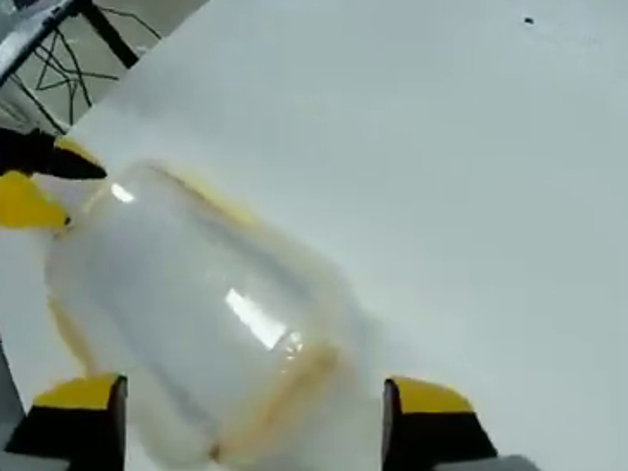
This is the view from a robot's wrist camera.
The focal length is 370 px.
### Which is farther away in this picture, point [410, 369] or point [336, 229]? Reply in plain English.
Point [336, 229], it's more distant.

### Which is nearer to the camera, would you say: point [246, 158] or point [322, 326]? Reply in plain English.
That's point [322, 326].

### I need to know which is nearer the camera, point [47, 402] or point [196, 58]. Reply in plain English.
Closer: point [47, 402]

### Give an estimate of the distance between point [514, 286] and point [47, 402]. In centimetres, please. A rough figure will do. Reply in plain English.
22 centimetres

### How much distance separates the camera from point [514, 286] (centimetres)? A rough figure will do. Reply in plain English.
Looks like 19 centimetres.

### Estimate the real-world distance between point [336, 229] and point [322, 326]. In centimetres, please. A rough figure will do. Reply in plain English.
That's roughly 7 centimetres.

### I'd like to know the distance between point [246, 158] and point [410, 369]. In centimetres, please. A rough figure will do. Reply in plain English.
About 21 centimetres.

